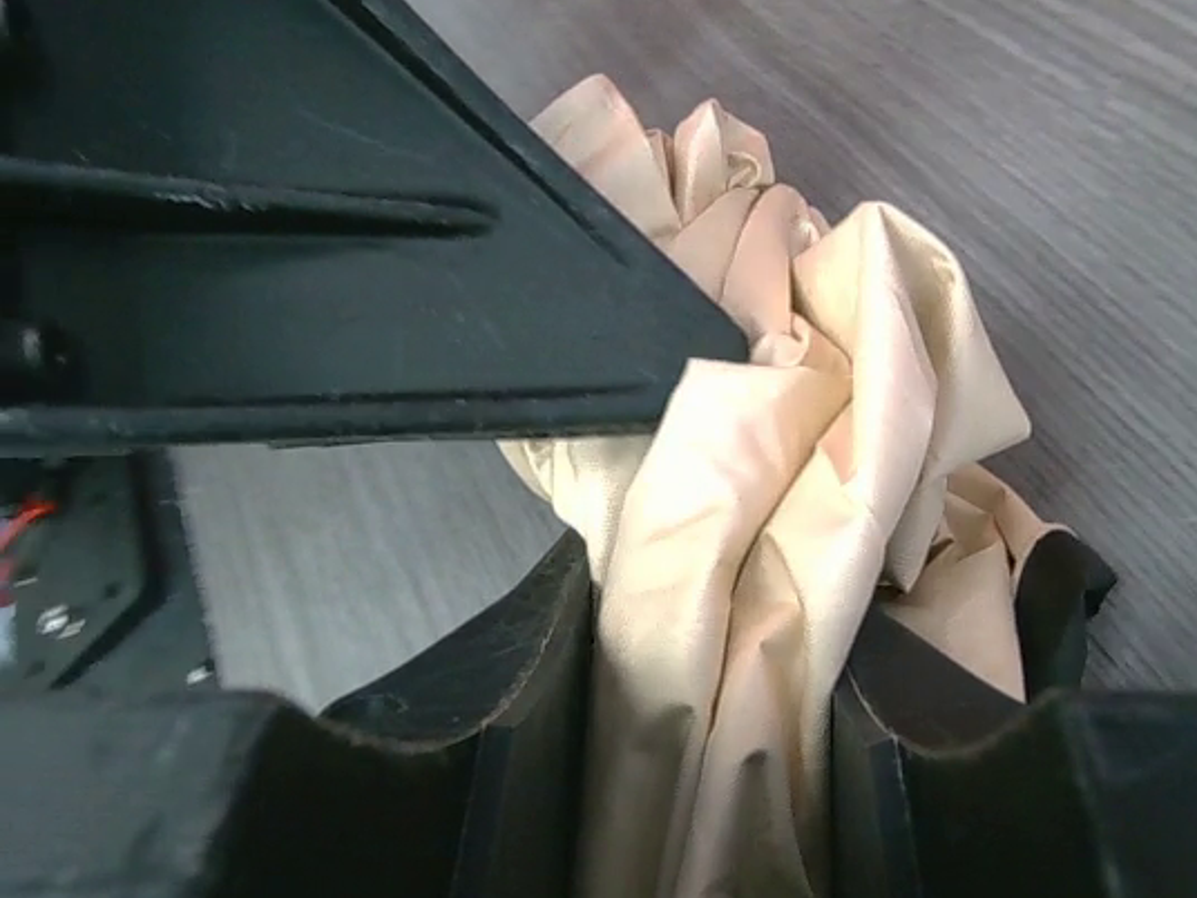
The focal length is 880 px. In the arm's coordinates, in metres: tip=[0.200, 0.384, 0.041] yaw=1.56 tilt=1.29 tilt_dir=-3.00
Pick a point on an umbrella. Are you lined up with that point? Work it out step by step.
Umbrella: pixel (771, 338)
Where the gripper would land if lowered straight down: (701, 551)
Error right in the image ≈ 0.030 m
Error up in the image ≈ 0.015 m
Image right, in the arm's axes = (cos(yaw), sin(yaw)) = (cos(1.56), sin(1.56)) = (0.011, 1.000)
Image up, in the arm's axes = (-sin(yaw), cos(yaw)) = (-1.000, 0.011)
Move = error right × image right + error up × image up = 0.030 × (0.011, 1.000) + 0.015 × (-1.000, 0.011) = (-0.015, 0.030) m
Goal = tip + move = (0.200, 0.384) + (-0.015, 0.030) = (0.185, 0.414) m
Distance to move = √((-0.015)² + 0.030²) = 0.034 m
Lined up (within 0.02 m)? 0.034 ≥ 0.02, so no
